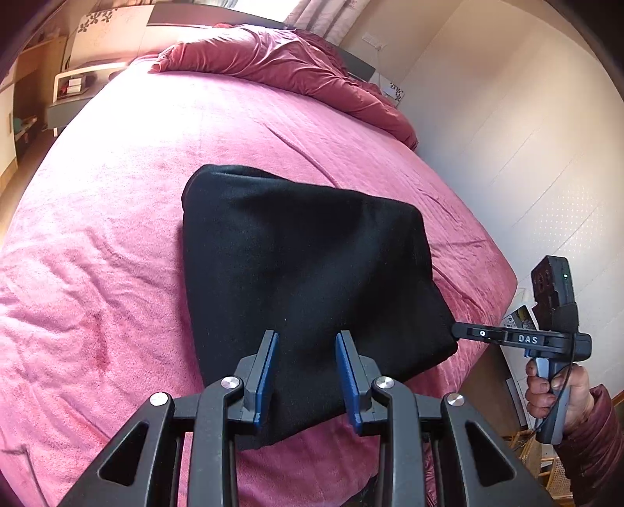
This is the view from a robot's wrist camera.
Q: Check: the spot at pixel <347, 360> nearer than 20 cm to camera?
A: Yes.
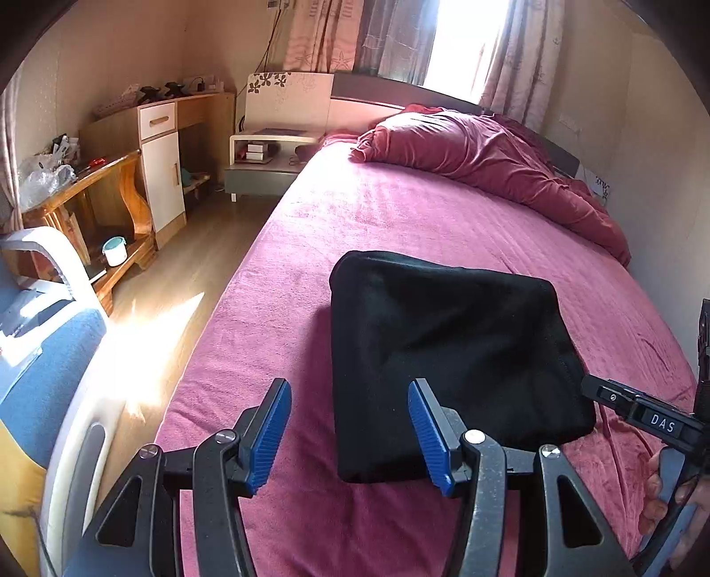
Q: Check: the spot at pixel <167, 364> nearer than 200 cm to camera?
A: Yes.
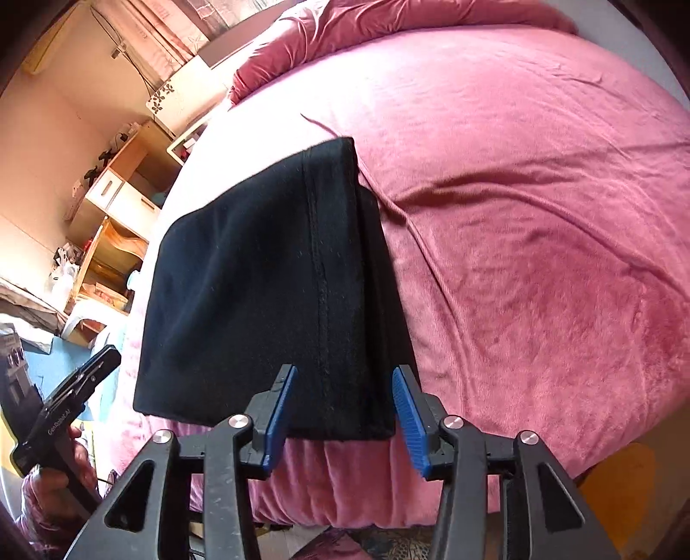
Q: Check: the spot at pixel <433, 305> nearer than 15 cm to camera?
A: No.
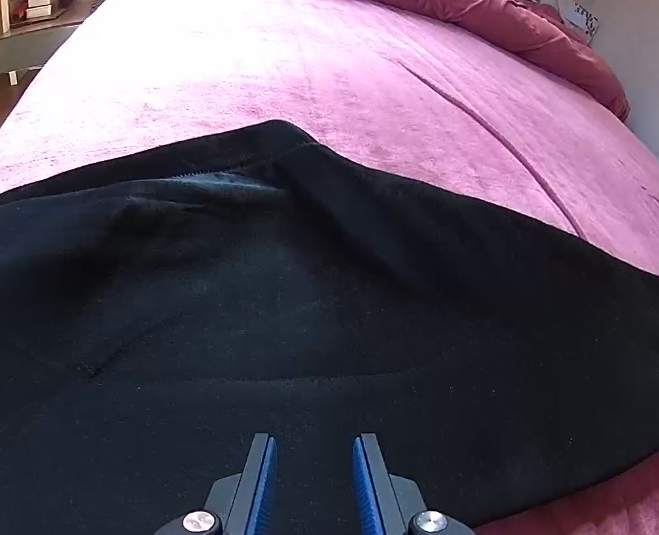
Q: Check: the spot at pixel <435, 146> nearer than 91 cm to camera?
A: Yes.
